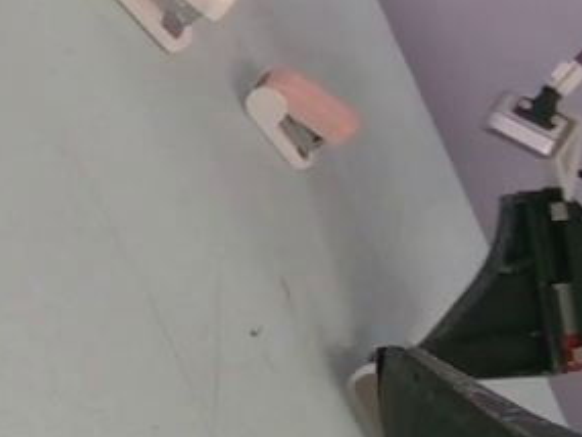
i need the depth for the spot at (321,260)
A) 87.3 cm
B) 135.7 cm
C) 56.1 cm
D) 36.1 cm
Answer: C)
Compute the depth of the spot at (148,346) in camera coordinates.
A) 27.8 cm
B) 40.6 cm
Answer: B)
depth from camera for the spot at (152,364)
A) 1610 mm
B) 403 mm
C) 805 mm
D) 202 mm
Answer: B)
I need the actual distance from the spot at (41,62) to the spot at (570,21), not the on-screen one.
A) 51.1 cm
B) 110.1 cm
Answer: A)
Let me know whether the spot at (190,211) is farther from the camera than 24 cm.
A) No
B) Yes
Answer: B)
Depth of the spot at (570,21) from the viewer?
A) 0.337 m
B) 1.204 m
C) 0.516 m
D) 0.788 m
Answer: D)
